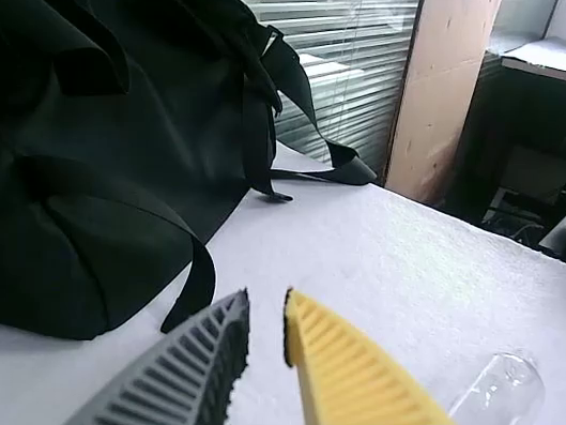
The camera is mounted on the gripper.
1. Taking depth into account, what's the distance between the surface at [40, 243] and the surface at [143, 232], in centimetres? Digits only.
6.9
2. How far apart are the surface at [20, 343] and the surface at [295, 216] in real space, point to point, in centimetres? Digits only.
25.6
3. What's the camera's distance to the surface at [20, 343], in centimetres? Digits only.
31.1
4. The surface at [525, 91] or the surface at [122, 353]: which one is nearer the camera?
surface at [122, 353]
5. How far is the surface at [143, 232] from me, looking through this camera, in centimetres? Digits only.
34.2
